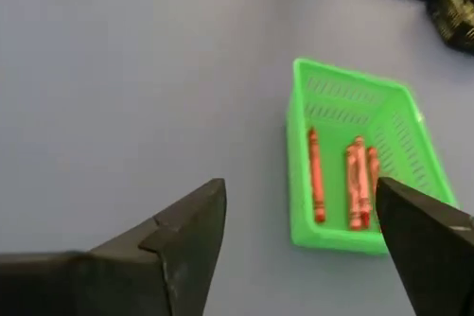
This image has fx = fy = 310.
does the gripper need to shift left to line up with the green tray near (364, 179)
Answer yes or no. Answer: No.
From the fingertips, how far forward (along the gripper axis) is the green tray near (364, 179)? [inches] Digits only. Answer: 5.5
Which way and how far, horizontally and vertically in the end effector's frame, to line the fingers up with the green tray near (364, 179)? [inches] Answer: right: 2.6, then down: 2.5
